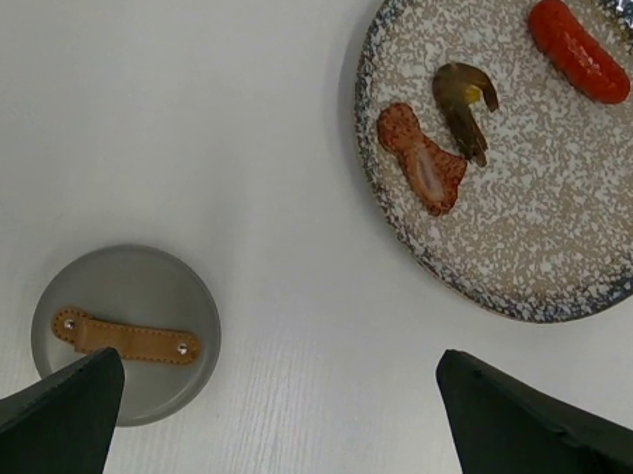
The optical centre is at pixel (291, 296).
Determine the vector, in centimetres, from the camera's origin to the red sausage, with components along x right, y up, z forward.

19.8, 17.0, 37.8

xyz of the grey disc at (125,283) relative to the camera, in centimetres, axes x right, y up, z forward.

-9.5, 0.7, 31.4

